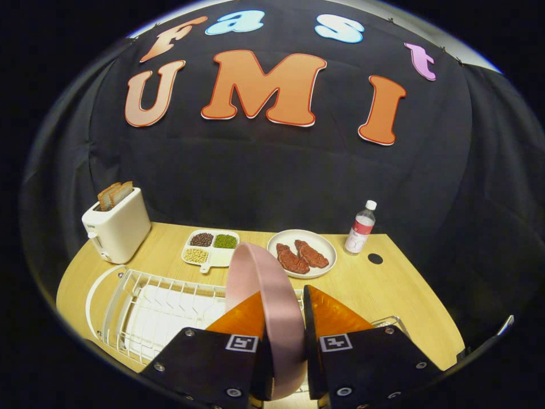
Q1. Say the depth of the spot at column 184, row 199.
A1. 620 millimetres

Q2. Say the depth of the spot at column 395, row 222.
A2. 650 millimetres

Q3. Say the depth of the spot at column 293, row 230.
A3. 550 millimetres

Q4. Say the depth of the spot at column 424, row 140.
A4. 483 millimetres

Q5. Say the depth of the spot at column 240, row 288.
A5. 214 millimetres

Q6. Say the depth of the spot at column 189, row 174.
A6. 574 millimetres

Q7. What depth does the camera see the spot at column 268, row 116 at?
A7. 483 millimetres

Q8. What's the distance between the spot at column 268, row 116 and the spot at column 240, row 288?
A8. 494 millimetres

